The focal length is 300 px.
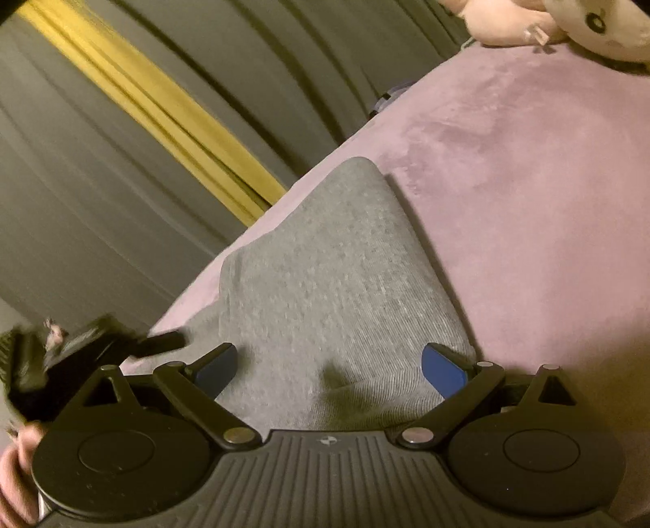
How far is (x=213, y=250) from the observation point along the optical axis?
1298 millimetres

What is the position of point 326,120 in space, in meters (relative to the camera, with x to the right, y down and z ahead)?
(-0.024, -0.620, 1.100)

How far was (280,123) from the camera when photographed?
1064 mm

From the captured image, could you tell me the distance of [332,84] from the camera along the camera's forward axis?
1016 mm

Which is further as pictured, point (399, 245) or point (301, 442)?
point (399, 245)

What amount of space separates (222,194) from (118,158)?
20.36 inches

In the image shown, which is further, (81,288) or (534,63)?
(81,288)

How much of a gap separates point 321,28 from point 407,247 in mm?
1147

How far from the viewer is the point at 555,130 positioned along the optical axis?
18.1 cm

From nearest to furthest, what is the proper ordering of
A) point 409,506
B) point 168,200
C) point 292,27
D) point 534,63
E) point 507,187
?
point 409,506 → point 507,187 → point 534,63 → point 292,27 → point 168,200

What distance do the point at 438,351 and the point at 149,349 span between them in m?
0.216

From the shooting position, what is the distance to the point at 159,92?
0.879 metres

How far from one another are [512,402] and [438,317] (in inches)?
3.14

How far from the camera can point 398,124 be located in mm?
377

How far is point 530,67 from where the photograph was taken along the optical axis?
9.43 inches

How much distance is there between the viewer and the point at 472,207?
206mm

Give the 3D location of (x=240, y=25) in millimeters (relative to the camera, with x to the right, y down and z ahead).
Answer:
(-346, -938, 799)

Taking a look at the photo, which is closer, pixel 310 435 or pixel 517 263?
pixel 310 435

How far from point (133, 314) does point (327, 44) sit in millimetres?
1593

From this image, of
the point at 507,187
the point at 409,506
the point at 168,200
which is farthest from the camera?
the point at 168,200

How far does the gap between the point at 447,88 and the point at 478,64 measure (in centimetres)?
8.1

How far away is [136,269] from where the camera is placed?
48.87 inches

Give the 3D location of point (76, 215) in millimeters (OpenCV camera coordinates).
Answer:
(-1212, -284, 1017)
